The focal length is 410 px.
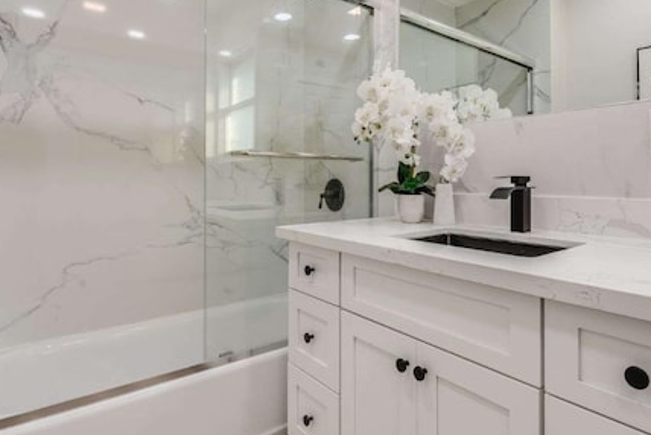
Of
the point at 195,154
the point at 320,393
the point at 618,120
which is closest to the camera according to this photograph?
the point at 618,120

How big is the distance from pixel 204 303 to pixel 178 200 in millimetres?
505

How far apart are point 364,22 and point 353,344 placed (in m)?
1.40

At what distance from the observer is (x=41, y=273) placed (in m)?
1.83

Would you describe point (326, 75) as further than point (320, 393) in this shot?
Yes

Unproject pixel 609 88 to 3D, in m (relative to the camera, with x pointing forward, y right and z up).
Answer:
(1.02, 0.77, 0.35)

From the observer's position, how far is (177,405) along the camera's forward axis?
1414 mm

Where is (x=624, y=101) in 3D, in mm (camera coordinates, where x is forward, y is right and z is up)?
(993, 795, 309)

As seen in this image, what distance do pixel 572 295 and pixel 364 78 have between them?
4.81 feet

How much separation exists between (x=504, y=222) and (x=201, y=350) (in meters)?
1.22

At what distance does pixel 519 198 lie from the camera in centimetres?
116

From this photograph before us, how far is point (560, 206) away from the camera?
3.74 ft

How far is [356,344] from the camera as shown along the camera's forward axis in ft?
3.66

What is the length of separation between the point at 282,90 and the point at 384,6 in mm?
584

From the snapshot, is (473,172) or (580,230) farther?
(473,172)

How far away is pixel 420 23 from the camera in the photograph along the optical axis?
159cm

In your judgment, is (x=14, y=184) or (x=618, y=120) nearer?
(x=618, y=120)

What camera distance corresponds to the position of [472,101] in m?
1.41

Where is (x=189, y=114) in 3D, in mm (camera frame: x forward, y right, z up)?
(2056, -633, 496)

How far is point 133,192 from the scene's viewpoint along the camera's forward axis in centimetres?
198

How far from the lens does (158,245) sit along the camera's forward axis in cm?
205

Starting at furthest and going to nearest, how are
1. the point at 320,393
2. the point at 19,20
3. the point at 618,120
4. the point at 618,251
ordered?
the point at 19,20 > the point at 320,393 > the point at 618,120 > the point at 618,251

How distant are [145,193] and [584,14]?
1.85 m
